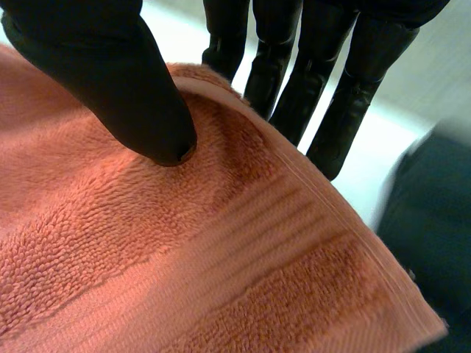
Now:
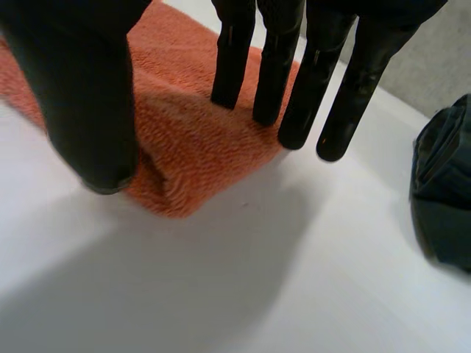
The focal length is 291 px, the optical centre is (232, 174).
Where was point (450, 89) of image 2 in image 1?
[458, 78]
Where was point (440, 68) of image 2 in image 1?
[442, 56]
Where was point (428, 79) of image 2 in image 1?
[431, 70]
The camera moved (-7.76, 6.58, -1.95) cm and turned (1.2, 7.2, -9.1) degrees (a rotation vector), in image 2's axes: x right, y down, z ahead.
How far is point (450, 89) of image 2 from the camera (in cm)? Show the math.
Match in image 1: (458, 78)
Lens distortion: small
With the camera's turn undone = (458, 78) rotated by (-1.2, -7.2, 9.1) degrees = (414, 123)
Disparity in x = 414 − 450 = -36 px
Pixels from centre = 414 − 232 = 182 px
Depth = (focal length × move right − pixels from centre × move ahead) ÷ disparity = (291 × (-7.76) − 182 × (-1.95)) ÷ (-36) = (-2258.16 − (-354.9)) ÷ (-36) = -1903.26 ÷ (-36) = 52.9 cm
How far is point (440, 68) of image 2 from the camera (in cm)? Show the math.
Match in image 1: (442, 56)
Lens distortion: small
With the camera's turn undone = (442, 56) rotated by (-1.2, -7.2, 9.1) degrees = (403, 101)
Disparity in x = 403 − 440 = -37 px
Pixels from centre = 403 − 232 = 171 px
Depth = (focal length × move right − pixels from centre × move ahead) ÷ disparity = (291 × (-7.76) − 171 × (-1.95)) ÷ (-37) = (-2258.16 − (-333.45)) ÷ (-37) = -1924.71 ÷ (-37) = 52.0 cm
